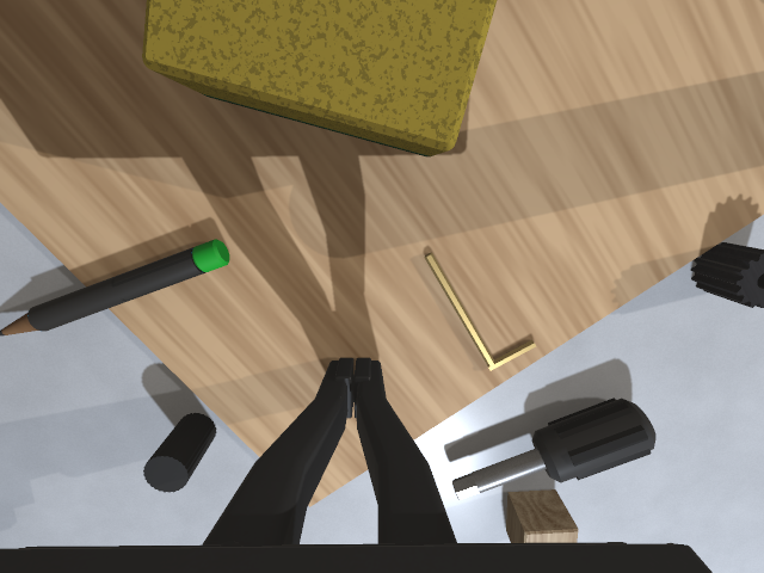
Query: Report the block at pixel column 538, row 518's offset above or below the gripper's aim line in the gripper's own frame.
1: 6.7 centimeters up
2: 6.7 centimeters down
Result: 2
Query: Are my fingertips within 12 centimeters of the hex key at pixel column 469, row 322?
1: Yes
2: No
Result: 1
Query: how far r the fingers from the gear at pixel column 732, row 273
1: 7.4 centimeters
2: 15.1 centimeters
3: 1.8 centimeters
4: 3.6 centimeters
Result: 2
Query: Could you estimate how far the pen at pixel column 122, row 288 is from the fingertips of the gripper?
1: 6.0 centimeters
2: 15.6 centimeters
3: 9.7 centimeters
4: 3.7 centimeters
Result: 3
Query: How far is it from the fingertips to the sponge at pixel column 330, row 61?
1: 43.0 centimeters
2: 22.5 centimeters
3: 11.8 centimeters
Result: 3
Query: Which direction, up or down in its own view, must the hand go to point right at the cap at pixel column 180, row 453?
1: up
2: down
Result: 2
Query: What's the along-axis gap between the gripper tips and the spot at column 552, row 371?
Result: 0.7 centimeters
